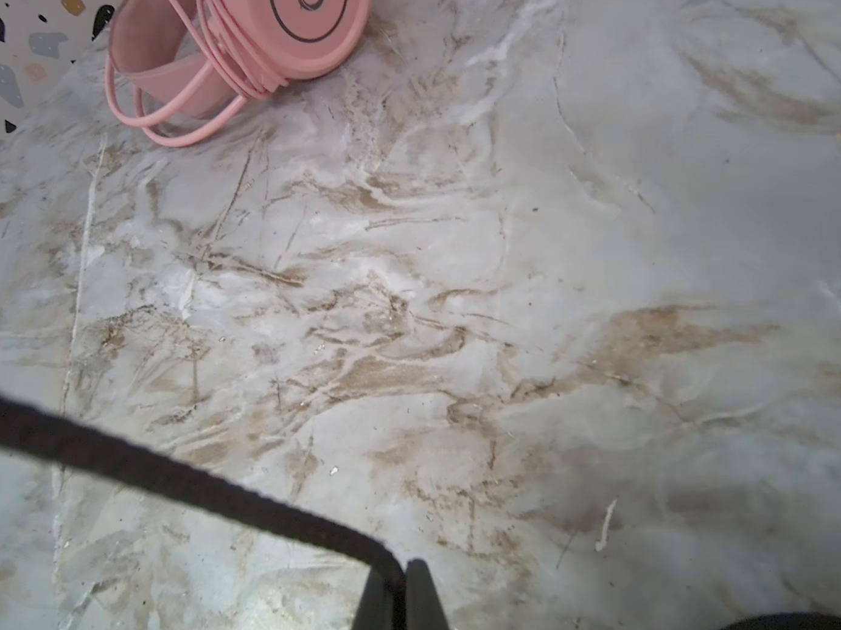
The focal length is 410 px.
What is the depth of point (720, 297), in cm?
16.2
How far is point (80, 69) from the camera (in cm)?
43.2
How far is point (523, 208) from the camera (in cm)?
20.5
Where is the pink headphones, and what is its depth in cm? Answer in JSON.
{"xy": [272, 37], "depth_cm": 25.2}
